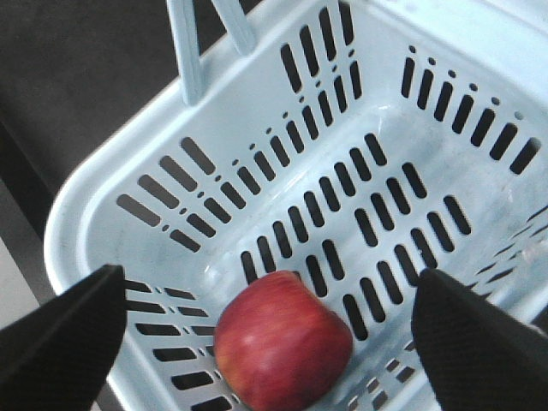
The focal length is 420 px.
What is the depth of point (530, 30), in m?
0.20
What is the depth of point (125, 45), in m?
0.47
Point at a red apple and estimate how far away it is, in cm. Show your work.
Position in the image: (284, 347)
Opposite edges: (232, 302), (325, 392)
Apparent size = sqrt((325 - 232)**2 + (392 - 302)**2) = 129 px
Real size ~ 7.7 cm
Depth = focal length * real size / apparent size = 420 * 7.7 / 129 = 25.1 cm
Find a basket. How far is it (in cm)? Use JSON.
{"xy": [364, 151], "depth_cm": 35.6}
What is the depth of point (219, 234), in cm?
34.4
